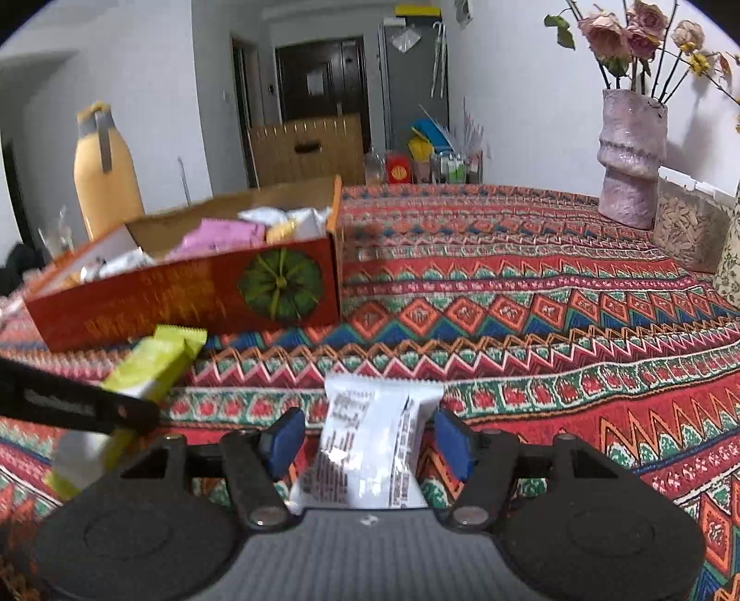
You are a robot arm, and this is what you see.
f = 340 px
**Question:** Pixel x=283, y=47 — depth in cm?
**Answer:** approximately 331.0 centimetres

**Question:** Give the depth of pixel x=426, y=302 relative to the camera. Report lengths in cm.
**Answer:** approximately 27.1 centimetres

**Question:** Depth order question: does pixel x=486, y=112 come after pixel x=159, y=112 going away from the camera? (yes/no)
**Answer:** no

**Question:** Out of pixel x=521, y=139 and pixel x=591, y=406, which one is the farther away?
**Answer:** pixel x=521, y=139

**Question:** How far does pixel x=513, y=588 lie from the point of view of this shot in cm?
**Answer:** approximately 3.6 centimetres

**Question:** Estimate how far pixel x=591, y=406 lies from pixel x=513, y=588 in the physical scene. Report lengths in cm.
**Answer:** approximately 16.9 centimetres

